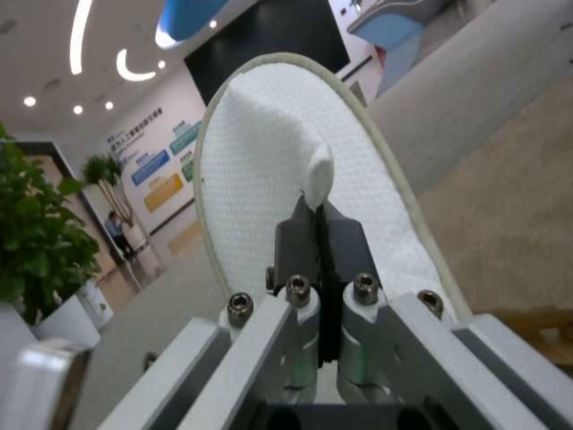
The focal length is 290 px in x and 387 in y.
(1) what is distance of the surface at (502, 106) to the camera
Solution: It's 132.3 centimetres away.
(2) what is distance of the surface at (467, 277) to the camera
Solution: It's 74.2 centimetres away.
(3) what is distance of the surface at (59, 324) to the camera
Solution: It's 227.8 centimetres away.
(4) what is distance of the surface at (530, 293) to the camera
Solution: It's 61.3 centimetres away.
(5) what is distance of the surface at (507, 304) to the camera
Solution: It's 62.7 centimetres away.
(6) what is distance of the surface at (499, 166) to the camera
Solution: It's 100.3 centimetres away.
